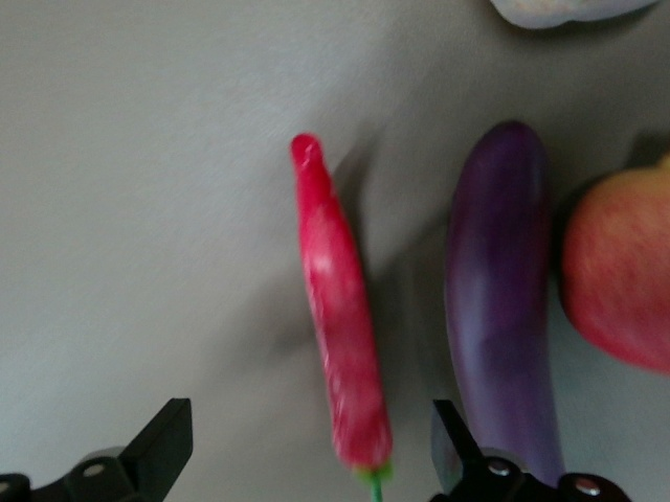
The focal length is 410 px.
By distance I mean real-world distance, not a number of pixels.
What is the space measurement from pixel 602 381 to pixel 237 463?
0.188m

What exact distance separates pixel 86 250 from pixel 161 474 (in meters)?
0.109

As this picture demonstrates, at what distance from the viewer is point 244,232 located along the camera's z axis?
176 millimetres

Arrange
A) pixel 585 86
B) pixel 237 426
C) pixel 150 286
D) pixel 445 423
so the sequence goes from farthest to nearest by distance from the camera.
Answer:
pixel 237 426 → pixel 150 286 → pixel 585 86 → pixel 445 423

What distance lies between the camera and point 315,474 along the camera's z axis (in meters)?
0.218

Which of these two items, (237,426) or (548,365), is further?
(237,426)

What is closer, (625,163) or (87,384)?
(625,163)

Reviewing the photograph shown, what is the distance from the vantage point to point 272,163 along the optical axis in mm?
166

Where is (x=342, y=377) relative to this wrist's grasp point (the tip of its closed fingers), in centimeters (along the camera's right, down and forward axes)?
(1.2, -1.2, 0.4)

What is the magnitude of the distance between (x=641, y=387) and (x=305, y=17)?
219mm

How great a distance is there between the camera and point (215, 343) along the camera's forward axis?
194 millimetres

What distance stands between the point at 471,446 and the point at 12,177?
8.20 inches

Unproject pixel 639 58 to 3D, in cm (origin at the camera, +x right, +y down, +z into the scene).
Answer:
(11.1, -7.3, 14.8)

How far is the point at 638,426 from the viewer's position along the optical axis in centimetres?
19.5

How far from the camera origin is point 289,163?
167 mm

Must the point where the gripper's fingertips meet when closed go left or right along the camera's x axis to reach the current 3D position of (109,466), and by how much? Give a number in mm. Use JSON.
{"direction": "left", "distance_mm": 49}

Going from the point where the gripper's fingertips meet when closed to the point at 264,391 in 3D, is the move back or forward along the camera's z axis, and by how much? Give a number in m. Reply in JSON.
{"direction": "forward", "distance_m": 0.038}

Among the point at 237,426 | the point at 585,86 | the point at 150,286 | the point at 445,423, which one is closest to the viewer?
the point at 445,423

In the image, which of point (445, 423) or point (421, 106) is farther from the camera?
point (421, 106)

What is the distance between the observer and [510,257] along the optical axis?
14.2 cm

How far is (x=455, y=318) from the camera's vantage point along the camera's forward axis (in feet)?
0.507

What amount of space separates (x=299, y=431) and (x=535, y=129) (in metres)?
0.179

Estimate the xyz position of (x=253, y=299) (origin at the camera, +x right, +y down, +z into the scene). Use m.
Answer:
(-0.039, 0.020, 0.187)

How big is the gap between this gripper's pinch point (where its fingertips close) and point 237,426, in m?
0.066

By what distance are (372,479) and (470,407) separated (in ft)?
0.208

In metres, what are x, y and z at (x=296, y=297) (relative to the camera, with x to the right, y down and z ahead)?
(-0.019, 0.019, 0.185)

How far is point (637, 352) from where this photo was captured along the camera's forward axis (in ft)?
0.452
